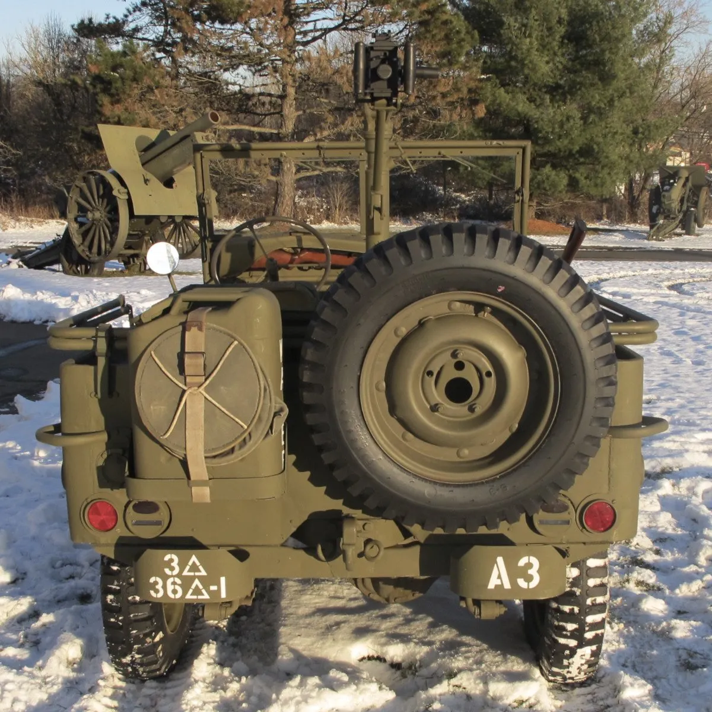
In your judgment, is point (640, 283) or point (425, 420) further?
point (640, 283)

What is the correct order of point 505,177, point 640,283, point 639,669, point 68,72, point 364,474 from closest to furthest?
1. point 364,474
2. point 639,669
3. point 505,177
4. point 640,283
5. point 68,72

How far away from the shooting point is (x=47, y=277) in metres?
12.6

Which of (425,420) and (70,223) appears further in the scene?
(70,223)

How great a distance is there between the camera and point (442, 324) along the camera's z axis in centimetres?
222

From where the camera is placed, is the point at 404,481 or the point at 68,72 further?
the point at 68,72

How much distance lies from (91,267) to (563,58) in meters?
13.8

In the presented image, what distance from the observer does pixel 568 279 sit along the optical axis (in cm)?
210

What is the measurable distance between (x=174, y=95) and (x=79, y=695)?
15735 mm

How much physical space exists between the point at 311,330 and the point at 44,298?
9061 millimetres

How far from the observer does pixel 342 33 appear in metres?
16.7

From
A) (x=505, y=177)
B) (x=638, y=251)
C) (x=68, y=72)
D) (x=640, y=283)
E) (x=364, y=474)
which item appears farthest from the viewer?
(x=68, y=72)

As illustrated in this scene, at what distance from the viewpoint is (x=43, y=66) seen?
2912cm

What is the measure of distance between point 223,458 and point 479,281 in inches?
33.4

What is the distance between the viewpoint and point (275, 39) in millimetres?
16219

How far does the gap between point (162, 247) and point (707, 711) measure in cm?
243

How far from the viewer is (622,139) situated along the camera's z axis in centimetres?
2153

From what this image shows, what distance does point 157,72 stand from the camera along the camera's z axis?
1652 centimetres

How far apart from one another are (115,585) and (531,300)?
1.67 metres

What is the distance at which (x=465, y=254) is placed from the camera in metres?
2.10

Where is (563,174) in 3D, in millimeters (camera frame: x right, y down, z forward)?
(5517, -4822, 20969)

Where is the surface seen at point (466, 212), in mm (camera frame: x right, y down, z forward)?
(3245, -4224, 23234)

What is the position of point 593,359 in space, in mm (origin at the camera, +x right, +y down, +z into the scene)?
(643, 10, 2137)
